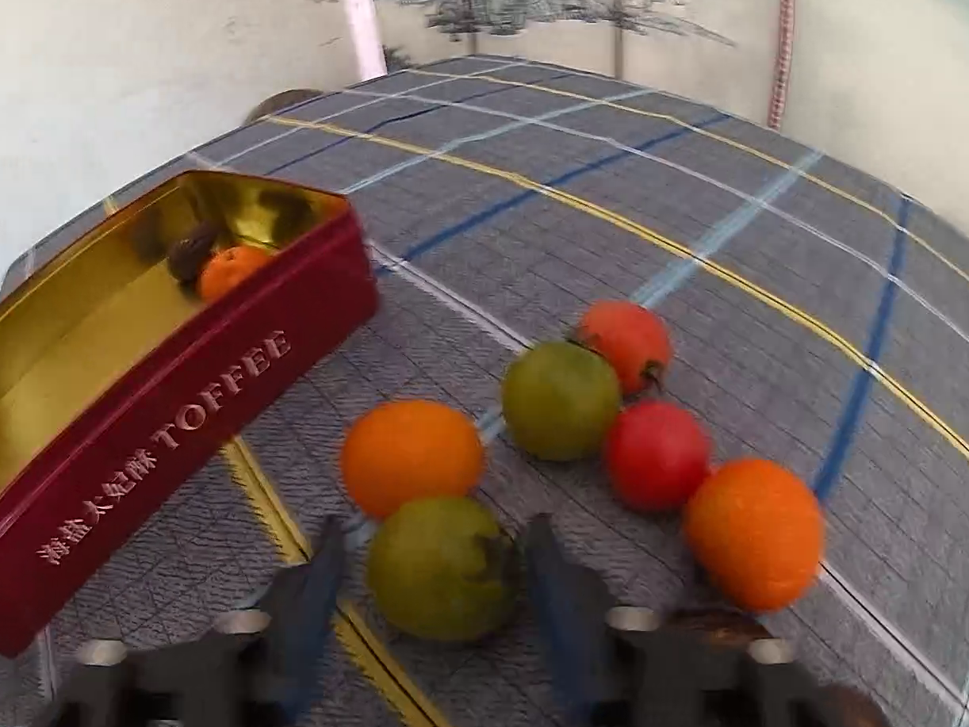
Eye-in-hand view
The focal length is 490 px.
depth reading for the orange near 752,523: 3.6in.
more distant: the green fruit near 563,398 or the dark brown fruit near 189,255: The dark brown fruit.
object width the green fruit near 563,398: 1.3in.
